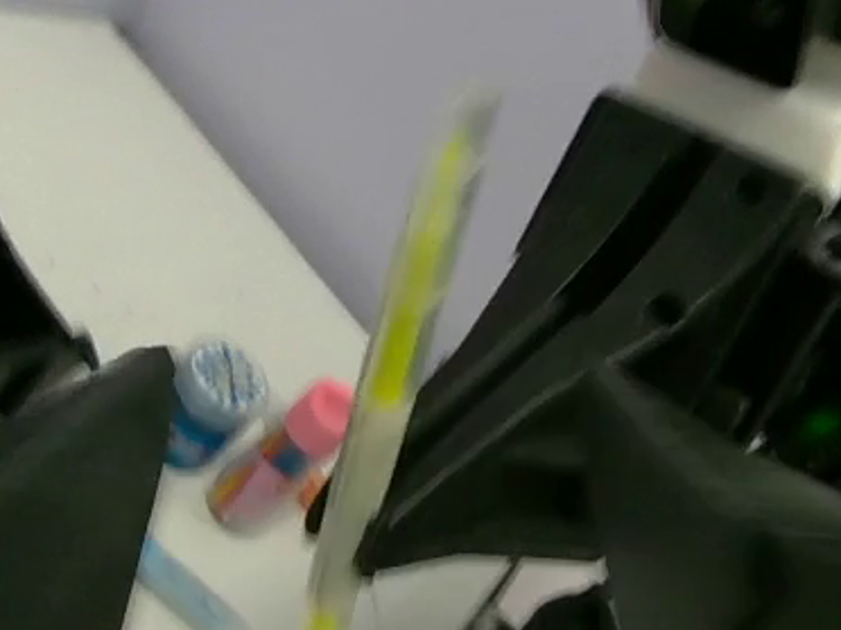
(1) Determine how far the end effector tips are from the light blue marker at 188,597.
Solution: Around 42.7 cm
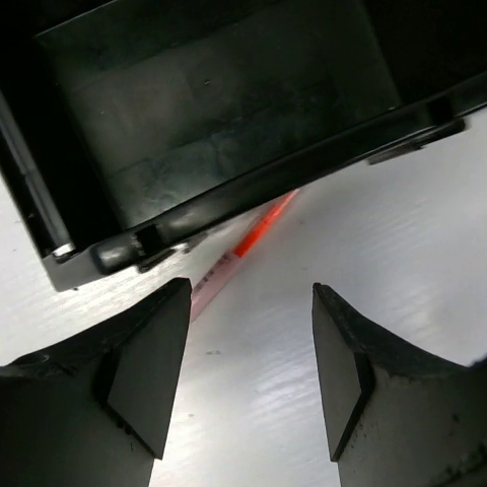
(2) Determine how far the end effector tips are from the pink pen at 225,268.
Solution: Around 4.4 cm
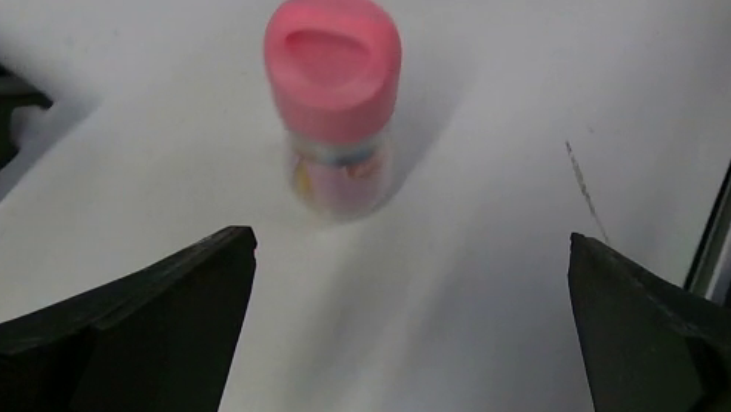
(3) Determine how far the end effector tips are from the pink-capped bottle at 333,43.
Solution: Around 6.4 cm
